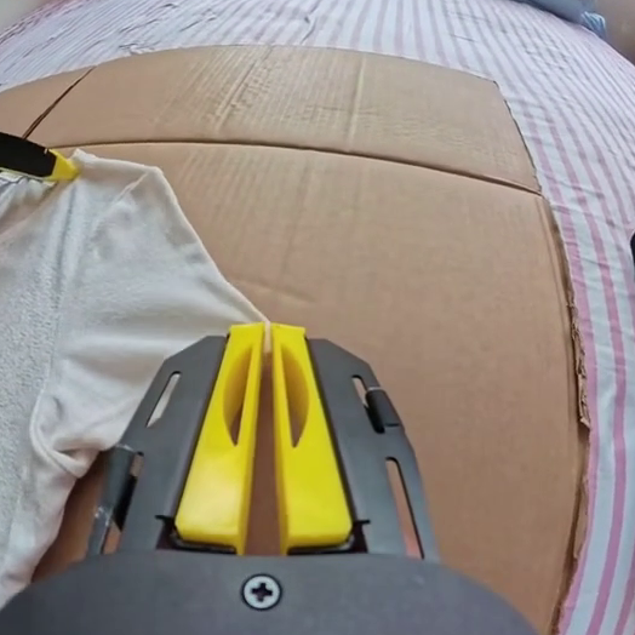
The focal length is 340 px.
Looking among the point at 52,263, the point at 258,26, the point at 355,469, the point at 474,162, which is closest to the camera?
the point at 355,469

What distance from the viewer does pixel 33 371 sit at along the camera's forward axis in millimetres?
190

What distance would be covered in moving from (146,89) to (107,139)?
0.12 meters

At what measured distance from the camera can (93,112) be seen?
0.35 metres

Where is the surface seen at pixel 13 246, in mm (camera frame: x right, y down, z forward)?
(-293, -75, 242)

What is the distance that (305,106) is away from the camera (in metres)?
0.34

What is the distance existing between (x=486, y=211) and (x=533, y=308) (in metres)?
0.10

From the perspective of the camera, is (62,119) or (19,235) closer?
(19,235)

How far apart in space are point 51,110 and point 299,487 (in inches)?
24.75

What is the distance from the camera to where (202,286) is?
0.760 feet

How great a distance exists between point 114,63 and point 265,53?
0.931 feet

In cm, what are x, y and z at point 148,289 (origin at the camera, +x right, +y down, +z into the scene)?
(-12.2, -2.2, 22.6)

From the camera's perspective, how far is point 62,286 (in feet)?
0.73

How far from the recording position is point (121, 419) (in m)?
0.17

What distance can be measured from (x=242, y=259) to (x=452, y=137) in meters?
0.26

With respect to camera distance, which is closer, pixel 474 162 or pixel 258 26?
pixel 474 162

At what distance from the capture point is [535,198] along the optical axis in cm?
29.2

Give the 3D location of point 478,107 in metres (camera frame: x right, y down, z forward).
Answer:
(0.209, -0.259, 0.361)

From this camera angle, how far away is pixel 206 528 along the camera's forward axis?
0.06 meters

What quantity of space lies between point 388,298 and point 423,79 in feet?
1.14

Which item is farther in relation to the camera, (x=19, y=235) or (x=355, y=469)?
(x=19, y=235)

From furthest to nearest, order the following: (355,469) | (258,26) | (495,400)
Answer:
(258,26) > (495,400) > (355,469)

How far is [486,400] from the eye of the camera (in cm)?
20.2
